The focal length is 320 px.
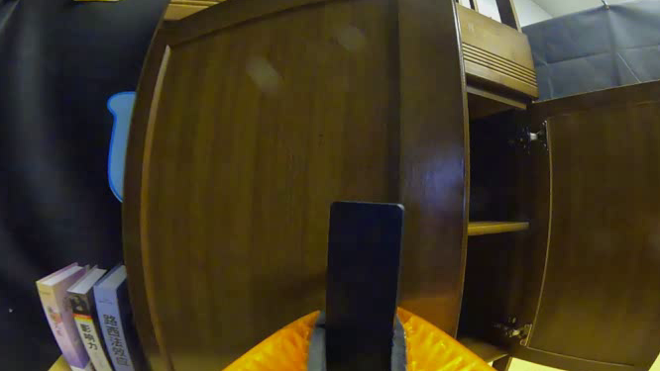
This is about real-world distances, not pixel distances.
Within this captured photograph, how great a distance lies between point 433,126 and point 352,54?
0.219 ft

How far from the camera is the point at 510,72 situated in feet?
1.367

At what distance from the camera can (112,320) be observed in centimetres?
34.2

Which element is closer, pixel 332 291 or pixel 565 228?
pixel 332 291

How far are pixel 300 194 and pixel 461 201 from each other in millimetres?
87

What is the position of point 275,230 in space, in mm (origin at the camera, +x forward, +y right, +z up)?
(188, -33, -31)

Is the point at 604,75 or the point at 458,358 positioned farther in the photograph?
the point at 604,75

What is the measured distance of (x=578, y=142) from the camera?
0.377 metres

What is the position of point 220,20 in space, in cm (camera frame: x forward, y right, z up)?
(21.9, -9.4, 15.4)

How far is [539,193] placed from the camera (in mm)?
441

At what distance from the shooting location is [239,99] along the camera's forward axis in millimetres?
206

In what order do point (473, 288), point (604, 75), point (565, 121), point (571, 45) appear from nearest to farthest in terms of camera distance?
1. point (565, 121)
2. point (473, 288)
3. point (604, 75)
4. point (571, 45)

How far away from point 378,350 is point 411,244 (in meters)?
0.062

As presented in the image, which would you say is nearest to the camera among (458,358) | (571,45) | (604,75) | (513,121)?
(458,358)

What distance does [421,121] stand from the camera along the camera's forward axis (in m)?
0.152

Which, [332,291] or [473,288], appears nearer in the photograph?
[332,291]

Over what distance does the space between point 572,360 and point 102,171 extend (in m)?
1.059

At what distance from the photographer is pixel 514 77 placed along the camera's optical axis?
41.9 cm

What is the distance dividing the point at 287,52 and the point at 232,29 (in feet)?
0.231

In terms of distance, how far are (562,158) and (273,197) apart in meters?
0.459

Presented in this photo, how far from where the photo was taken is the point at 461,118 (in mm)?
143

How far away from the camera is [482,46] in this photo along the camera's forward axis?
39.9cm

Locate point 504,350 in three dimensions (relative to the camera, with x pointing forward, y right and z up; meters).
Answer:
(0.481, 0.337, -0.383)
